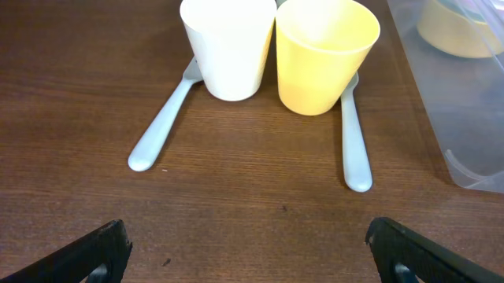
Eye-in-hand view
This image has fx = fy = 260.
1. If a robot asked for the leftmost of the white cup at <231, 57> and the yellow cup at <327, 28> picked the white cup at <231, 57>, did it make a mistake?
No.
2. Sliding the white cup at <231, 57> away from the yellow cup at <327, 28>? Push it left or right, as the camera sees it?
Left.
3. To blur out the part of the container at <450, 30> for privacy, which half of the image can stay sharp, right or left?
Left.
